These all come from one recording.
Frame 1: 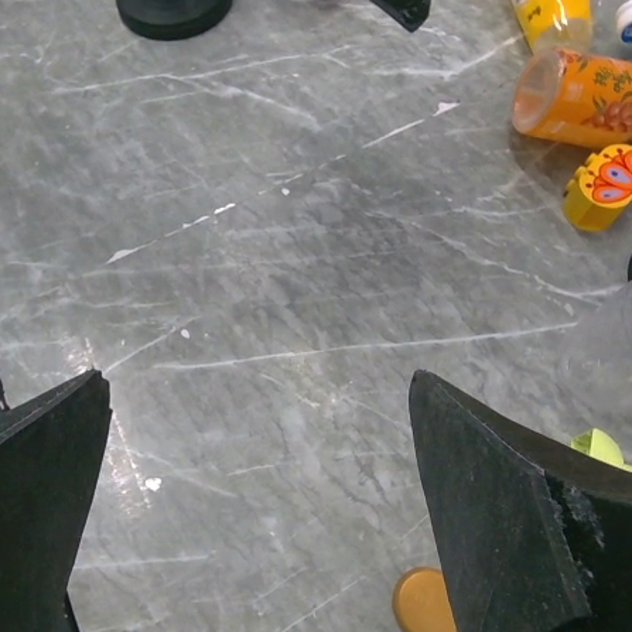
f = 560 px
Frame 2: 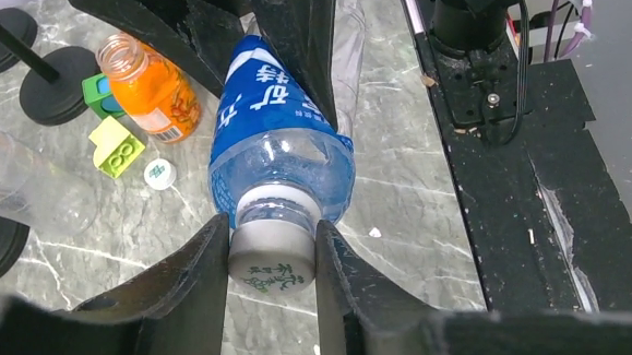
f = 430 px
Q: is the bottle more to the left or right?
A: left
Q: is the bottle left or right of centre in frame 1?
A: right
